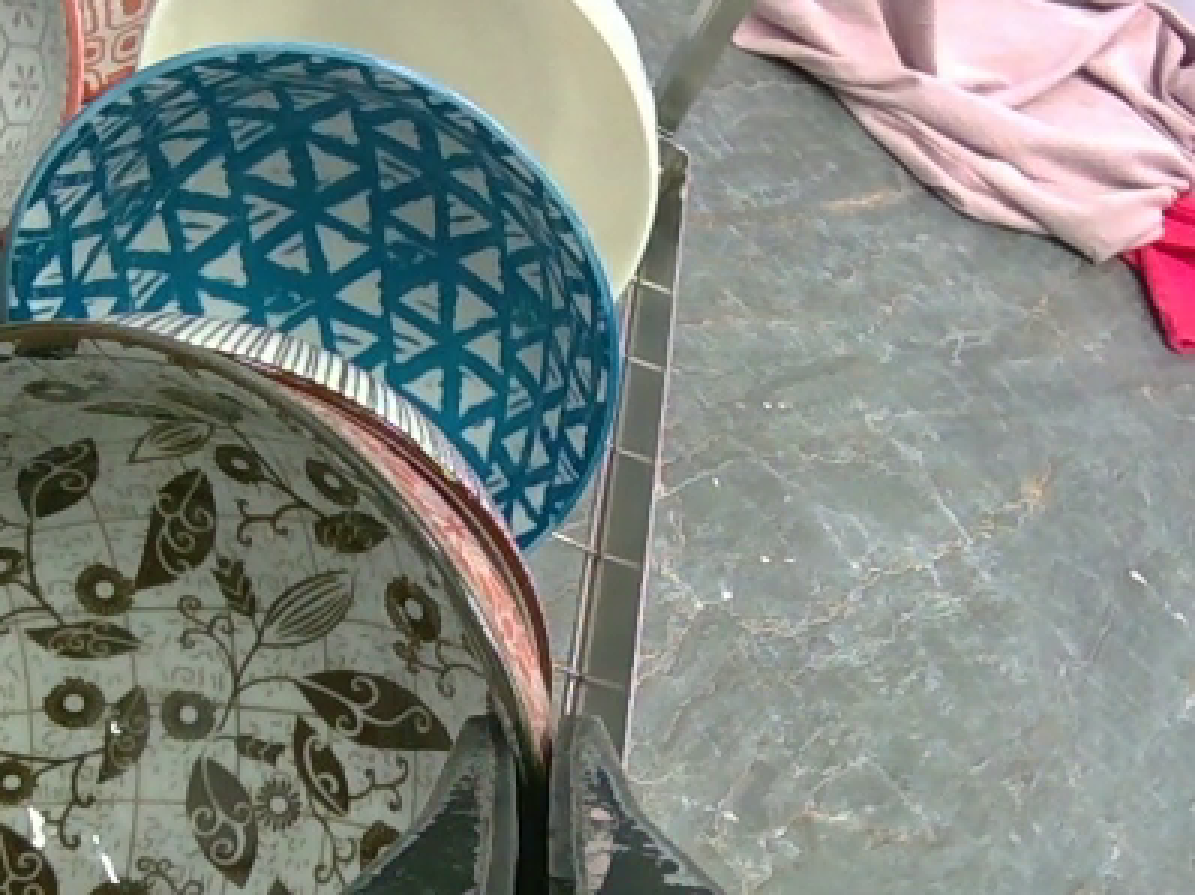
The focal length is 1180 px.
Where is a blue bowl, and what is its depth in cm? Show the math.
Pixel: (304, 190)
Edges: (63, 131), (618, 375)
Size in pixels = sqrt((618 - 63)^2 + (375 - 131)^2) = 606 px
True size: about 10.6 cm
Distance from the camera = focal length * true size / size in pixels = 1180 * 10.6 / 606 = 20.6 cm
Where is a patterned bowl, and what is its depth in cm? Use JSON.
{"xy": [124, 662], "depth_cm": 18.3}
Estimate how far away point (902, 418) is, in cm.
47.9
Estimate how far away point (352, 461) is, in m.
0.127
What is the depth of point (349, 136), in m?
0.208
